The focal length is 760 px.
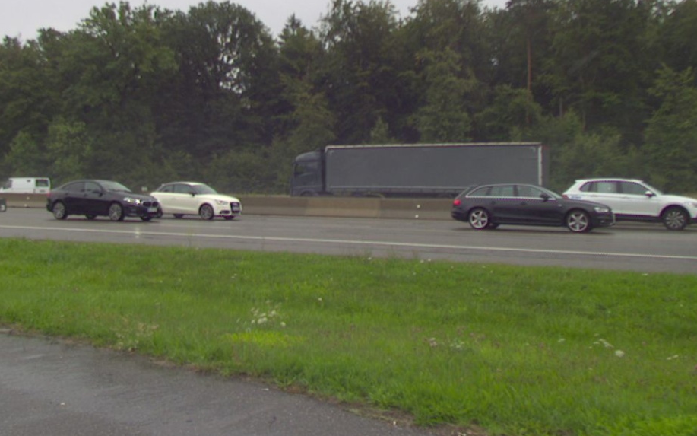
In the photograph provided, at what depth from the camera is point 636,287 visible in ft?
32.0

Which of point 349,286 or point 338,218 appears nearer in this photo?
point 349,286

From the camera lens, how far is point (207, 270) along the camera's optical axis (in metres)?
11.8

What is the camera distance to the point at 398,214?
106 feet

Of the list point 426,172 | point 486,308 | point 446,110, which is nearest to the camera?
point 486,308

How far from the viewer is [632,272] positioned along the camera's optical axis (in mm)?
10432

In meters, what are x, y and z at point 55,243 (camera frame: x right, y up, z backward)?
(-5.96, -0.51, -14.95)

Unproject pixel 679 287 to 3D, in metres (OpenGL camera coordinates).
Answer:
(3.93, -0.80, -9.65)

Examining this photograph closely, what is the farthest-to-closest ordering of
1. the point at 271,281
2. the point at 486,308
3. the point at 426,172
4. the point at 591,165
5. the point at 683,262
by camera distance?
1. the point at 591,165
2. the point at 426,172
3. the point at 683,262
4. the point at 271,281
5. the point at 486,308

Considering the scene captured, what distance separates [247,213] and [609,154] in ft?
154

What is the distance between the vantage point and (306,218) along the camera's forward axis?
33.8 m

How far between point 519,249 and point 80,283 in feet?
26.4

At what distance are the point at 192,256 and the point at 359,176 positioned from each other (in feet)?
120

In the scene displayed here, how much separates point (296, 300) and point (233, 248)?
14.6ft

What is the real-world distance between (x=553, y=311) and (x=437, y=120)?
72.1 meters

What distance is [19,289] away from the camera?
10.2 meters

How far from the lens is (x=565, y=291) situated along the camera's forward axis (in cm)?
962

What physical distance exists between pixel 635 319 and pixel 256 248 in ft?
24.2

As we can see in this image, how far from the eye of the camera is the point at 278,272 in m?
11.3

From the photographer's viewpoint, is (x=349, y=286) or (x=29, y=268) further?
(x=29, y=268)

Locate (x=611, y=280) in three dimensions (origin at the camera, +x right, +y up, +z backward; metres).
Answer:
(3.29, -0.76, -10.07)

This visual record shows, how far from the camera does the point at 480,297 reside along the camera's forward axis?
9.53 m

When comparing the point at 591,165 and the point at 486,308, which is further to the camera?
the point at 591,165
